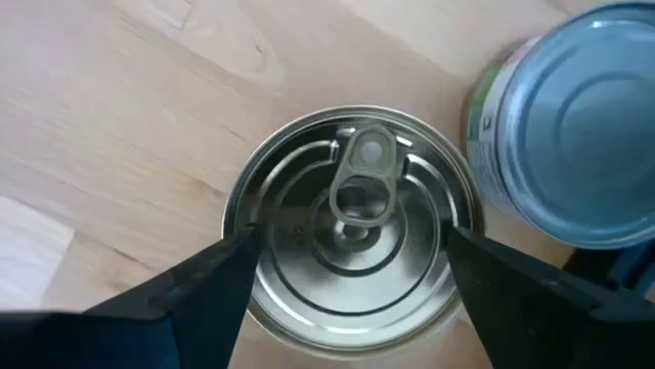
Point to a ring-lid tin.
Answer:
(354,219)

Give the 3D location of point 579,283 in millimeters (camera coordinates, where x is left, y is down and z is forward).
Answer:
(-49, 19, 64)

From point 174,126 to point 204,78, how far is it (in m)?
0.027

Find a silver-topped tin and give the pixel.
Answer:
(573, 128)

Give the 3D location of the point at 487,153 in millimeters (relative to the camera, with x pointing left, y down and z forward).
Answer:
(-64, -12, 133)

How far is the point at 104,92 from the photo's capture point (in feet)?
0.502

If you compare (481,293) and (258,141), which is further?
(258,141)

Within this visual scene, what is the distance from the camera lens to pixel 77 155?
157mm

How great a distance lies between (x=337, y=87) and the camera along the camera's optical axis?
155 millimetres

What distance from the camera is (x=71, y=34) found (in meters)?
0.148

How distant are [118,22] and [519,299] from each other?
183 mm

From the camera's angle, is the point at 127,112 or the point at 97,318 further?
the point at 127,112

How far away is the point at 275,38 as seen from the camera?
5.95 inches

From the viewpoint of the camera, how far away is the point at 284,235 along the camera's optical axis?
12.4cm

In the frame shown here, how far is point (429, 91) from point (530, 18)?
5.6 cm

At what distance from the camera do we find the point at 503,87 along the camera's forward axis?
130 mm

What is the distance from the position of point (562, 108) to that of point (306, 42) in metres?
0.107

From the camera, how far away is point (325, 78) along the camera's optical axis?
155mm

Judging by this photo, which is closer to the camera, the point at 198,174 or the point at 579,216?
the point at 579,216
